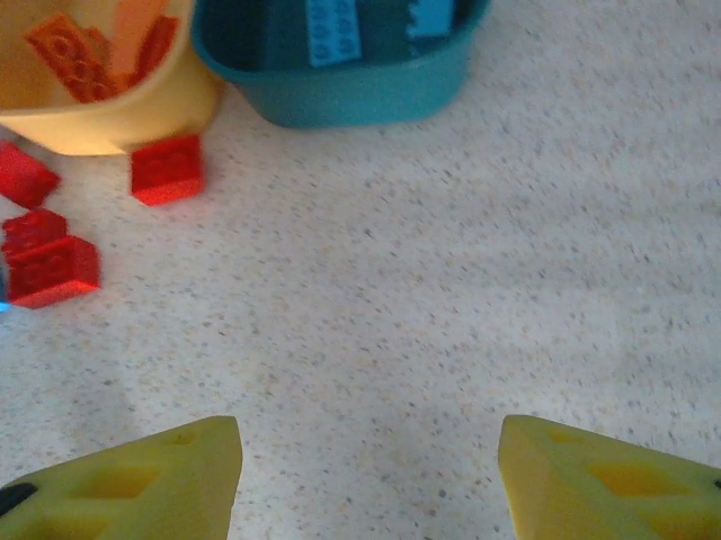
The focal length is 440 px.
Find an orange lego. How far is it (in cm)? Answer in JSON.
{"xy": [61, 44], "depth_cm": 29.1}
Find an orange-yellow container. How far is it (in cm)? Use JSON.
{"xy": [174, 101], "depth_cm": 26.0}
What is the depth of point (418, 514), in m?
0.21
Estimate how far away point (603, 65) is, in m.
0.26
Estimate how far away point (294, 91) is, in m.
0.23
